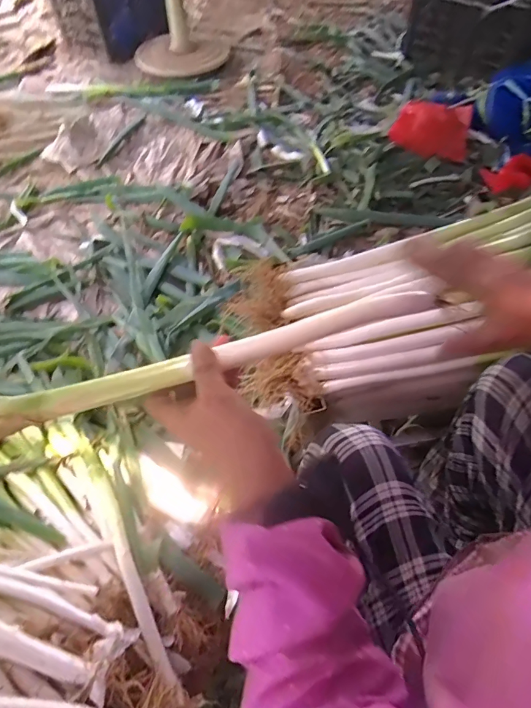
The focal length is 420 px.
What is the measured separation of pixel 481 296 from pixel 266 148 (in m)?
1.30

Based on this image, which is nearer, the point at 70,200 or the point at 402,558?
the point at 402,558

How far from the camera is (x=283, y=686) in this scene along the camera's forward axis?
295mm

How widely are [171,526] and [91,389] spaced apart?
0.47 m

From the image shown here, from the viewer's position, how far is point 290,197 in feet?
4.35

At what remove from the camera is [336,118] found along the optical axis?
150.7 centimetres

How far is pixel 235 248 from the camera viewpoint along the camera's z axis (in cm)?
117.9

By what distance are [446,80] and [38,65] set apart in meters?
1.74

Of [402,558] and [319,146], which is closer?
[402,558]

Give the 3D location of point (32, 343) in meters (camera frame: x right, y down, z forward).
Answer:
(-0.534, -0.025, 0.958)

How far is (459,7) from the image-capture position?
1.57 meters

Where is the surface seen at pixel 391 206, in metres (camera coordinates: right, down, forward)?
(0.388, -0.454, 1.285)

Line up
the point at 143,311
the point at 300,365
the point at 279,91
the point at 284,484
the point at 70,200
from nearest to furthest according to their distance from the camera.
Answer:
the point at 284,484, the point at 300,365, the point at 143,311, the point at 70,200, the point at 279,91

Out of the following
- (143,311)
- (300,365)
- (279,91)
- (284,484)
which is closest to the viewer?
(284,484)

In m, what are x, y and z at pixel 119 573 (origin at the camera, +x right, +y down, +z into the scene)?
(-0.236, 0.353, 0.672)

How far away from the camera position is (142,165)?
4.573ft

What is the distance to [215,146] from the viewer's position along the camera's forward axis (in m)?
1.47

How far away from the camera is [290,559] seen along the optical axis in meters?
0.31

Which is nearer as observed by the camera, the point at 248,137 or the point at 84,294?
the point at 84,294

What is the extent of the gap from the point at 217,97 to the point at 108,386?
160.7cm

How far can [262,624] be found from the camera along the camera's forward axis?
309mm

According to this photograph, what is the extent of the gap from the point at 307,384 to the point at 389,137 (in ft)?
3.75

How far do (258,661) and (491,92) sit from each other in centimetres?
173.4
